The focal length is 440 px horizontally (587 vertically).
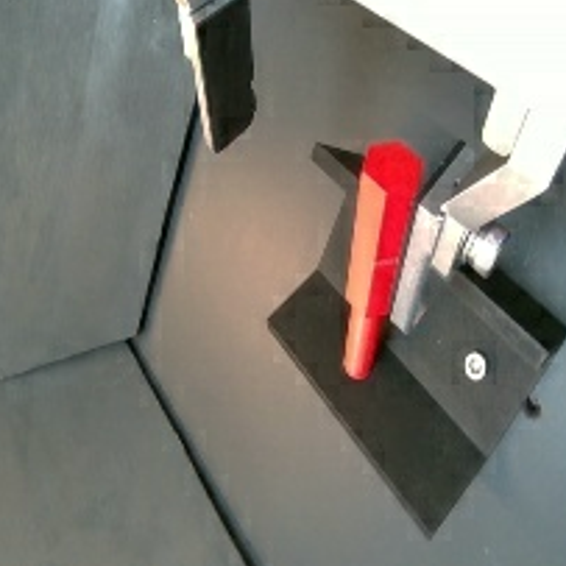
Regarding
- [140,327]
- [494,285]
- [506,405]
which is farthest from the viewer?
[140,327]

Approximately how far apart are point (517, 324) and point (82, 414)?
37.0 cm

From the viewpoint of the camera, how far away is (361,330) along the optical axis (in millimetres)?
205

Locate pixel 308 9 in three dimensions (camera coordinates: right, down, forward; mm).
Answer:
(15, -126, 268)

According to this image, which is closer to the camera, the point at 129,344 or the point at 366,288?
the point at 366,288

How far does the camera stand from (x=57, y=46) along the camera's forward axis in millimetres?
322

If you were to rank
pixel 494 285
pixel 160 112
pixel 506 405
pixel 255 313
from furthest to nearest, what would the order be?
1. pixel 160 112
2. pixel 255 313
3. pixel 506 405
4. pixel 494 285

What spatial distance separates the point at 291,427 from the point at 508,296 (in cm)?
16.2

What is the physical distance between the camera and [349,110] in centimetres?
25.2

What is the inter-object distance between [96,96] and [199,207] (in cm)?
9.9

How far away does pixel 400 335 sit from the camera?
23.0cm

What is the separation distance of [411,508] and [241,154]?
20.6 cm

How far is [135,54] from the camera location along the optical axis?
0.32 meters

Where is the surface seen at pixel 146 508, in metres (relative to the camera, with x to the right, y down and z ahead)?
(-0.111, 0.137, 0.349)

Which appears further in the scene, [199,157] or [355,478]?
[199,157]

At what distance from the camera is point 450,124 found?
215mm

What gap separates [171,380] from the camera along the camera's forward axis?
1.257 ft

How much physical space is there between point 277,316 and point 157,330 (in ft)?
0.59

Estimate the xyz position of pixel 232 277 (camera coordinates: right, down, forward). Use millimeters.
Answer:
(-37, -3, 324)

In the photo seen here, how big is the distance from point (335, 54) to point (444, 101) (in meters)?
0.07

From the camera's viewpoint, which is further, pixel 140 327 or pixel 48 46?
pixel 140 327

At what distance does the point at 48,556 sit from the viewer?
34.6cm

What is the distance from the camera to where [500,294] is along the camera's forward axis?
172mm
